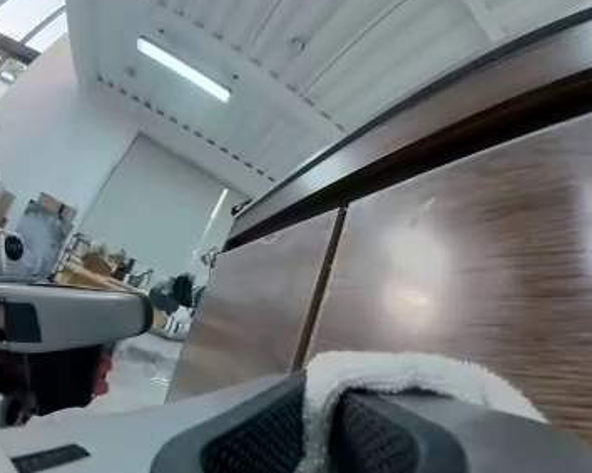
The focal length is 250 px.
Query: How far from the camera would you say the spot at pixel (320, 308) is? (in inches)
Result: around 7 inches
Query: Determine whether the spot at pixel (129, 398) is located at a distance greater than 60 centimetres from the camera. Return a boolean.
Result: true
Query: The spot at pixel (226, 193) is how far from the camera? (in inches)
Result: around 182 inches
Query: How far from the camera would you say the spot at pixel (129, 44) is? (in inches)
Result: around 102 inches
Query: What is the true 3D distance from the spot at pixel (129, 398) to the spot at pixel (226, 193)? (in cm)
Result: around 383 centimetres
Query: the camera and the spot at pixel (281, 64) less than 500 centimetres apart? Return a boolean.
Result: true
